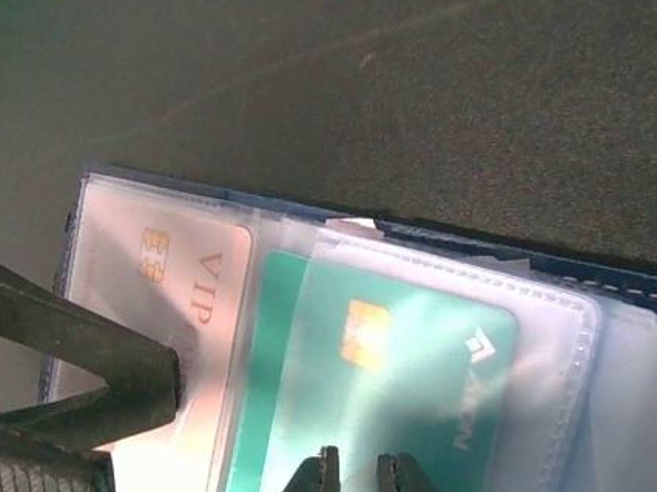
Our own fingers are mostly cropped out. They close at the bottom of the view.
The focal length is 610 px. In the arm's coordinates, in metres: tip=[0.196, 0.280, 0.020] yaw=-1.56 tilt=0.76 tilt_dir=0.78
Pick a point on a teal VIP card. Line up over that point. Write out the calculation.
Teal VIP card: at (370, 364)
Spot straight below the gripper: (376, 480)
Gap right in the picture: about -0.001 m
Gap up in the picture: about 0.019 m
Picture right, in the arm's axes = (cos(yaw), sin(yaw)) = (cos(-1.56), sin(-1.56)) = (0.011, -1.000)
Picture up, in the arm's axes = (-sin(yaw), cos(yaw)) = (1.000, 0.011)
Move = gap right * picture right + gap up * picture up = -0.001 * (0.011, -1.000) + 0.019 * (1.000, 0.011) = (0.019, 0.001) m
New position = tip + move = (0.196, 0.280) + (0.019, 0.001) = (0.215, 0.281) m
Distance to move = sqrt(0.019^2 + 0.001^2) = 0.019 m
Already lined up (within 0.02 m)? 0.019 < 0.02, so yes
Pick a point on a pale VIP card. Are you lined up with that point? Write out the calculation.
Pale VIP card: at (158, 267)
Spot straight below the gripper: (376, 480)
Gap right in the picture: about -0.058 m
Gap up in the picture: about 0.039 m
Picture right, in the arm's axes = (cos(yaw), sin(yaw)) = (cos(-1.56), sin(-1.56)) = (0.011, -1.000)
Picture up, in the arm's axes = (-sin(yaw), cos(yaw)) = (1.000, 0.011)
Move = gap right * picture right + gap up * picture up = -0.058 * (0.011, -1.000) + 0.039 * (1.000, 0.011) = (0.038, 0.058) m
New position = tip + move = (0.196, 0.280) + (0.038, 0.058) = (0.234, 0.338) m
Distance to move = sqrt(0.038^2 + 0.058^2) = 0.069 m
Lined up (within 0.02 m)? 0.069 >= 0.02, so no
